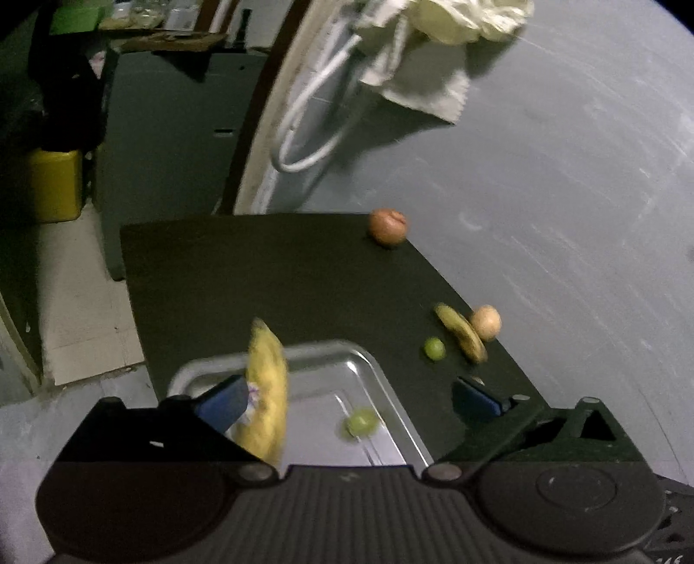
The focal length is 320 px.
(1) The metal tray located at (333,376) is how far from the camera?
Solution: 31.7 cm
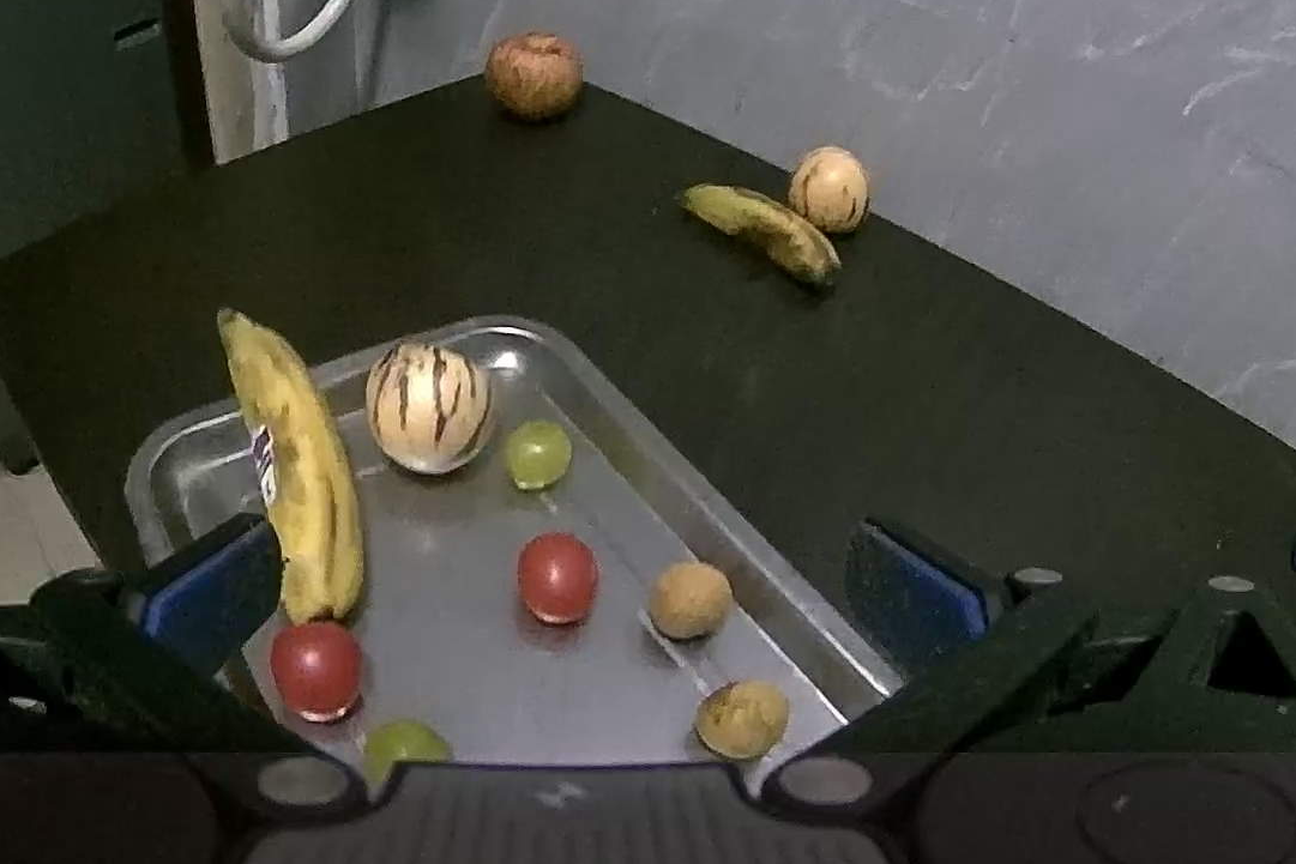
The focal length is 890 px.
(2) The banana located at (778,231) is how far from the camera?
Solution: 48.5 cm
